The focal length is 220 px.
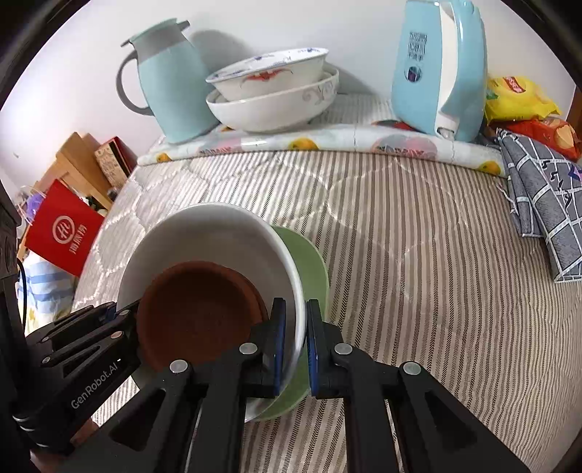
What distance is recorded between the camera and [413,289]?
0.17 m

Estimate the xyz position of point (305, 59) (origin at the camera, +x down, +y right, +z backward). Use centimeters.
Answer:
(-21.2, 1.1, -18.6)

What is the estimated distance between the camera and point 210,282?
0.403 feet

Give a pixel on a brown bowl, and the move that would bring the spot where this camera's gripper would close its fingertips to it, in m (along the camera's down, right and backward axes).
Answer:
(198,313), offset (0.001, -0.056, 0.014)

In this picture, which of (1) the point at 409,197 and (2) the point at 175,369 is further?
(1) the point at 409,197

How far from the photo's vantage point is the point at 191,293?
11.7 cm

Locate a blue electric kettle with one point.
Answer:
(437, 69)

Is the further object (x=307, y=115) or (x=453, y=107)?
(x=307, y=115)

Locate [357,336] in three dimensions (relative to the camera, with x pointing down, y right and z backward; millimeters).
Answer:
(69, 48, -159)

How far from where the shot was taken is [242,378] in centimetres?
6.3

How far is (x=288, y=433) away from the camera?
0.429 feet

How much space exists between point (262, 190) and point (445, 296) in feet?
0.70

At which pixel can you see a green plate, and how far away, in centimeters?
[313, 266], 14.9 centimeters

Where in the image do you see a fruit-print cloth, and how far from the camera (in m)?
[327, 140], 0.240 m

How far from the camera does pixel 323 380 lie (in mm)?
65

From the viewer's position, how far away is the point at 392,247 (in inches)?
7.37

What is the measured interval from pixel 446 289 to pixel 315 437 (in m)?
0.16

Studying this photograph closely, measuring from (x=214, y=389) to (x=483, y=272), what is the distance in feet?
0.75

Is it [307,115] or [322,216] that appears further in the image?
[307,115]

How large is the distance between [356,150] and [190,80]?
0.942 feet

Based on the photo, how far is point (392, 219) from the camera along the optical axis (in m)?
0.20
